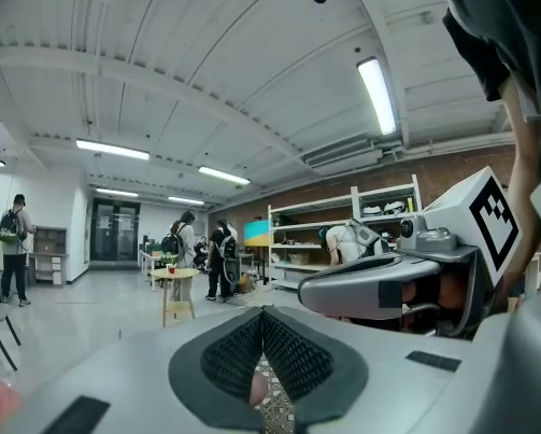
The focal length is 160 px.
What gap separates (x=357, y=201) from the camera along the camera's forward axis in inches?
103.21

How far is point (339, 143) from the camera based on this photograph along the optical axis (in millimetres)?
2766

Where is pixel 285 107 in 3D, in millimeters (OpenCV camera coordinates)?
(220, -1533, 2057)

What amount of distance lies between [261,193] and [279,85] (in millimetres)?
3476

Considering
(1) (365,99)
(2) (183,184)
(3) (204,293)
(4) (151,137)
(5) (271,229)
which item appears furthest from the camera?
(2) (183,184)

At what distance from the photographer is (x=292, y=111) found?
2.144 metres

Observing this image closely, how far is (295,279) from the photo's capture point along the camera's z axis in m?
3.824

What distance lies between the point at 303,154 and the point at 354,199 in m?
1.357

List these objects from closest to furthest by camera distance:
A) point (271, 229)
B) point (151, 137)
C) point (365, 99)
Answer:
point (365, 99), point (151, 137), point (271, 229)

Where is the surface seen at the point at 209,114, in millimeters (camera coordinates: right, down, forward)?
(-877, -1509, 2096)

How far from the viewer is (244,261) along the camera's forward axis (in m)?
5.022

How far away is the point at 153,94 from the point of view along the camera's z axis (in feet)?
5.006

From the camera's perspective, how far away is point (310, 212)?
3841mm

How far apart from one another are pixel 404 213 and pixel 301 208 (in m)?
1.969

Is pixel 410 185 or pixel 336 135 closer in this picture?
pixel 410 185

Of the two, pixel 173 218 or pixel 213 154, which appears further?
pixel 173 218

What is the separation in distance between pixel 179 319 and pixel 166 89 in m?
2.845

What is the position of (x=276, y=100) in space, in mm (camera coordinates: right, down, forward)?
(99, -1555, 1943)

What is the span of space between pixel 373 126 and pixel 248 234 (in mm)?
3860

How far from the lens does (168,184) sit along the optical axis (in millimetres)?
4582

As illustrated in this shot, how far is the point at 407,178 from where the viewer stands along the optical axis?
2579mm

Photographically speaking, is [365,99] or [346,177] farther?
[346,177]

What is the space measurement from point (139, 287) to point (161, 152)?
3084mm
